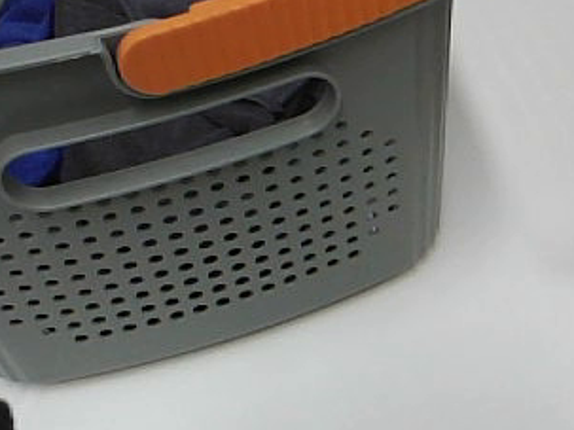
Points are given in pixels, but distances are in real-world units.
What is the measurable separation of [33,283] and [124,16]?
193 mm

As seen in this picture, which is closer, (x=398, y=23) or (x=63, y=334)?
(x=398, y=23)

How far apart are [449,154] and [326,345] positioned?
137 mm

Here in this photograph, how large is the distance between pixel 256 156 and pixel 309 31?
0.06 metres

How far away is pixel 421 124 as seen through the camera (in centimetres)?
37.5

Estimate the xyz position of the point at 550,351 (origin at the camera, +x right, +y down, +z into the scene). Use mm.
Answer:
(118, 61, 414)

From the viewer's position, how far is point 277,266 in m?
0.40

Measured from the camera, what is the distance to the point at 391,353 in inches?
16.71

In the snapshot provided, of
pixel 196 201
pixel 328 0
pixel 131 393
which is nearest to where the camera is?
pixel 328 0

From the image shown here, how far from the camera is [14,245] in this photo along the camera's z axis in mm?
352

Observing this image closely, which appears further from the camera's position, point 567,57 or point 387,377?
point 567,57

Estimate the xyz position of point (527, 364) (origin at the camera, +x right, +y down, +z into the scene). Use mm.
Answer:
(107, 67, 411)

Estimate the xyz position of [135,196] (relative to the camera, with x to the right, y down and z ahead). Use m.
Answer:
(-0.056, -0.007, 0.348)

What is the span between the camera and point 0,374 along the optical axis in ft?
1.40

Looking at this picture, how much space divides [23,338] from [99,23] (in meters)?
0.19

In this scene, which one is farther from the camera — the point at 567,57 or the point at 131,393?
the point at 567,57

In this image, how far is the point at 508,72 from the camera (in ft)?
1.77

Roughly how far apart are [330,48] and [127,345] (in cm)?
17.0

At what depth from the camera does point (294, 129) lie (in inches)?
13.67

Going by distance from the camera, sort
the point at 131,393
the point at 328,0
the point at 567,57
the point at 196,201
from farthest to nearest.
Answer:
the point at 567,57 → the point at 131,393 → the point at 196,201 → the point at 328,0

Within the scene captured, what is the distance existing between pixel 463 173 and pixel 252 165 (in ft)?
0.57

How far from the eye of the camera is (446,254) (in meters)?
0.46

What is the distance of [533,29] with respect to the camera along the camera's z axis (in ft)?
1.85
